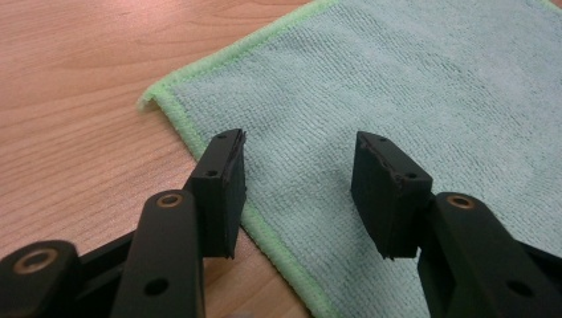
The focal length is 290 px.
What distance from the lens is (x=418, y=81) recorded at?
14.8 cm

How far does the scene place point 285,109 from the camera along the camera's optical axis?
11.8 centimetres

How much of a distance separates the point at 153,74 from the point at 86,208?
0.196ft

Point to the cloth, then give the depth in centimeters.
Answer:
[149, 100], 11.6 centimeters

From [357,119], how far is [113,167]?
0.098m

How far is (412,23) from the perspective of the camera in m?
0.168

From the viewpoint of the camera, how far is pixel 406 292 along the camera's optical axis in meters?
0.095

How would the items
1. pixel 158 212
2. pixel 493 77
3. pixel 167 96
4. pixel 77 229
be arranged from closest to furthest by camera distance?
1. pixel 158 212
2. pixel 77 229
3. pixel 167 96
4. pixel 493 77

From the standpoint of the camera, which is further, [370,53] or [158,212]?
[370,53]

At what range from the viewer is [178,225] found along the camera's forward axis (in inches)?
2.41

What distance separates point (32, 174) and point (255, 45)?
0.099m

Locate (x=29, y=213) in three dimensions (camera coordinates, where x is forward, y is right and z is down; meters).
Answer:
(0.093, -0.081, 0.018)

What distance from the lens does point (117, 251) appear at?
0.066m

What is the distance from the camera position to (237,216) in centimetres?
8.6

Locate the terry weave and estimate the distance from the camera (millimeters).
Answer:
(411,85), 145 millimeters

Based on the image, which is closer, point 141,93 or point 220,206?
point 220,206

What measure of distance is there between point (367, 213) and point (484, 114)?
107 millimetres

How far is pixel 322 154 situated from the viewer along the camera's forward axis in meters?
0.110

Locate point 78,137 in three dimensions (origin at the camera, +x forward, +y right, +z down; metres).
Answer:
(0.106, -0.075, -0.008)
